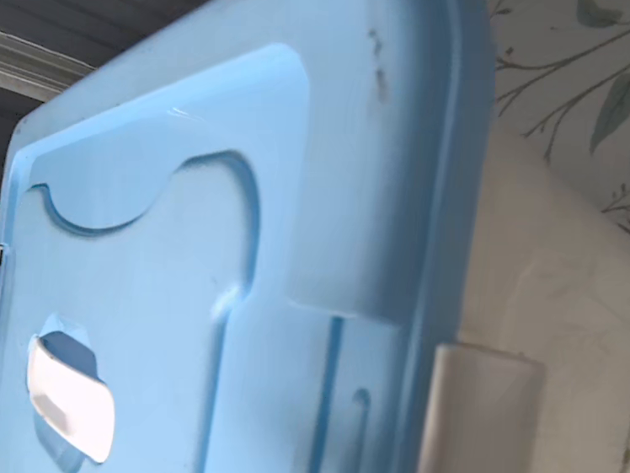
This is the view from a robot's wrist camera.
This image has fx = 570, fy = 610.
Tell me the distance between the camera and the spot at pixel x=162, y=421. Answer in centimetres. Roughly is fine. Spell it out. fourteen centimetres
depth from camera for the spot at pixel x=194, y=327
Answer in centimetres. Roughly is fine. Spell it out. thirteen centimetres
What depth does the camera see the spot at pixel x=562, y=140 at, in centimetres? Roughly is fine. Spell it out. twenty-seven centimetres
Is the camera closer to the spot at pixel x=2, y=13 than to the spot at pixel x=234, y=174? nope
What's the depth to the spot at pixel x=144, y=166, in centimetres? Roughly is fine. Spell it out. eighteen centimetres
